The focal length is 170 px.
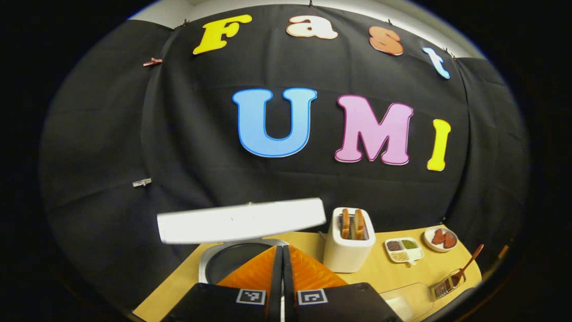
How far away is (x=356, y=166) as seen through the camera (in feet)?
2.079

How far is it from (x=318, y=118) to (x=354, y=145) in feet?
0.614

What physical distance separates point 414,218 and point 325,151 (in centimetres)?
67.0

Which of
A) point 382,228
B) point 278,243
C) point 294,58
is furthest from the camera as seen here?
point 382,228

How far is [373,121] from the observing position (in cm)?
58.9

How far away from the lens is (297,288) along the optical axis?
7.0cm

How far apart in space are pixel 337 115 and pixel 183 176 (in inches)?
29.34

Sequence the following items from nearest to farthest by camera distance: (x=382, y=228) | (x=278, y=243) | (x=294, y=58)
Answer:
(x=278, y=243) < (x=294, y=58) < (x=382, y=228)

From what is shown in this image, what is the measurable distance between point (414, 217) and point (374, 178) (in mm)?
413

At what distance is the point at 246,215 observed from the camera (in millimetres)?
191

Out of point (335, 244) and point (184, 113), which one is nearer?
point (335, 244)

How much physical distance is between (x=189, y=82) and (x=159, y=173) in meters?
0.525

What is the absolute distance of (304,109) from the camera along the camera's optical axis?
0.613 meters

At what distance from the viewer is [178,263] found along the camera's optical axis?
65.0cm

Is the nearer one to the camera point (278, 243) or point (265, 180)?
point (278, 243)

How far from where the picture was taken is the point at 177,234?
144 millimetres

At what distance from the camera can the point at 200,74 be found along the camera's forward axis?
0.594 meters

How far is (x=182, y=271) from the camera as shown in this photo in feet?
1.098

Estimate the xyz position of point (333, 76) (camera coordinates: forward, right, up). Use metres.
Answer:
(0.571, 0.194, 0.392)

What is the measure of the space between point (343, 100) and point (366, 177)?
1.206ft

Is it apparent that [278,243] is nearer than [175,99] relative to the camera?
Yes

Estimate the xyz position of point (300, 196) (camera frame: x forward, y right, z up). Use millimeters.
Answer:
(673, 64, -170)

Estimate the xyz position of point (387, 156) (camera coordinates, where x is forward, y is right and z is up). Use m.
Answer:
(0.611, 0.435, 0.029)
